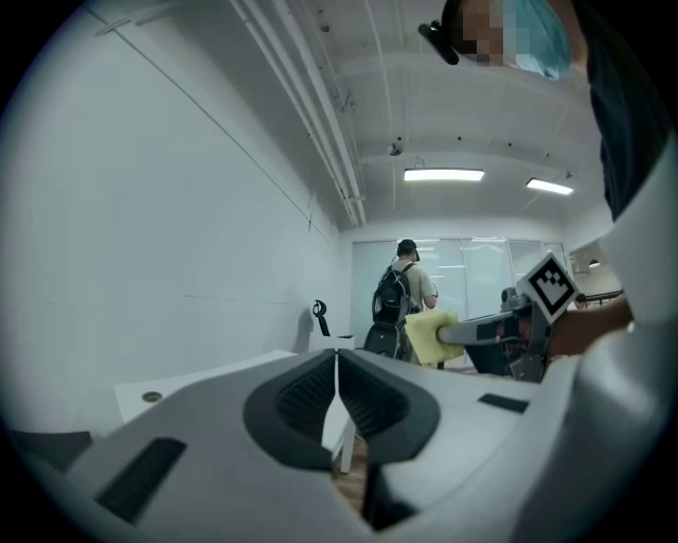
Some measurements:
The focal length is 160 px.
Between the surface at column 271, row 243 and the surface at column 458, row 230, the object deeper in the scene is the surface at column 458, row 230.
The surface at column 422, row 141 is at a depth of 2.2 m.
Checking the surface at column 252, row 208 against the surface at column 418, row 154, the one with less depth is the surface at column 252, row 208.
Seen from the camera, the surface at column 335, row 243 lies at a depth of 3.1 m.
The camera sees the surface at column 366, row 206 at a depth of 3.4 m.
